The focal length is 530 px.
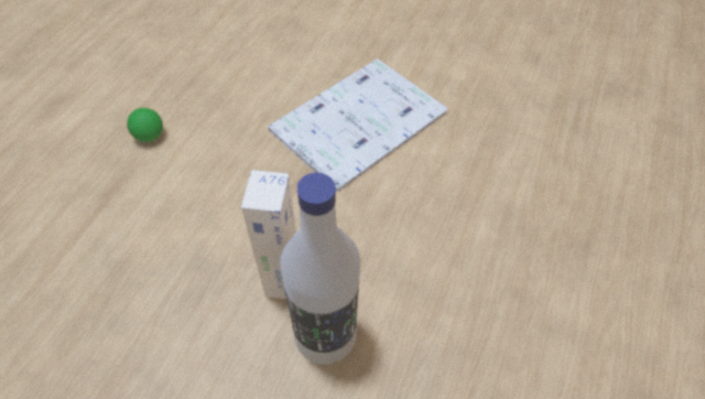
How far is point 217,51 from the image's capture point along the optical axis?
956 mm

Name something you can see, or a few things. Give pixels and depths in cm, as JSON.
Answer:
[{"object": "box", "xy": [269, 225], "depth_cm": 53.4}, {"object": "ball", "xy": [144, 125], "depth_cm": 78.7}, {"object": "book", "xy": [357, 122], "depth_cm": 84.4}, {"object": "bottle", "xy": [321, 276], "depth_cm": 46.3}]

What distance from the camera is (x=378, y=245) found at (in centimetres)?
72.5

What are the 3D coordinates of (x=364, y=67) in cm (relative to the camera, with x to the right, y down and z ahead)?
(2.0, -22.9, 92.1)

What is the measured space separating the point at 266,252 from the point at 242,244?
0.494 feet

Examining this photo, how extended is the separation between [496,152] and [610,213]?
186 millimetres

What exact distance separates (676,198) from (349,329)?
1.785ft

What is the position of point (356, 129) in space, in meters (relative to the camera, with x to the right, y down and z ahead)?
(0.006, -0.110, 0.835)

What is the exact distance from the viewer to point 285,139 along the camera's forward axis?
82.0 centimetres

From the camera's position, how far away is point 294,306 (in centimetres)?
51.7

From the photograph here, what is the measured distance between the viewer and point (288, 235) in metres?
0.571

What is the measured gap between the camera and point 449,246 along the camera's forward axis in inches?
28.58

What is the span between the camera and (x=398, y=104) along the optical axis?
870 mm

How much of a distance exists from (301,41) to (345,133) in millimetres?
253

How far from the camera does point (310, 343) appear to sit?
57.7cm
